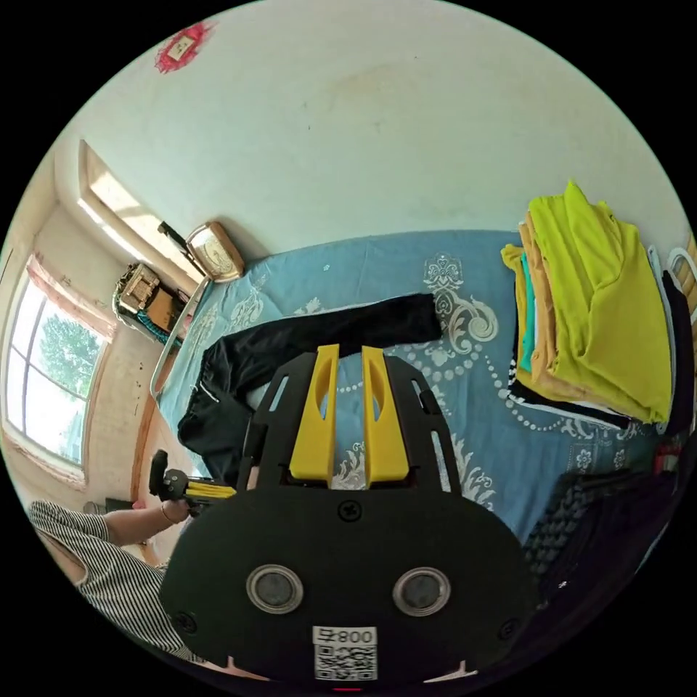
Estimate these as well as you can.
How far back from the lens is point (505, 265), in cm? Maybe 36.6 cm.
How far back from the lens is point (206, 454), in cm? Maybe 48.0 cm.
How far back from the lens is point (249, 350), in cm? Maybe 57.7 cm.
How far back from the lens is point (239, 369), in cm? Maybe 57.0 cm.
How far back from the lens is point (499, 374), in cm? Maybe 29.9 cm.
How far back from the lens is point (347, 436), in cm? Maybe 36.6 cm.
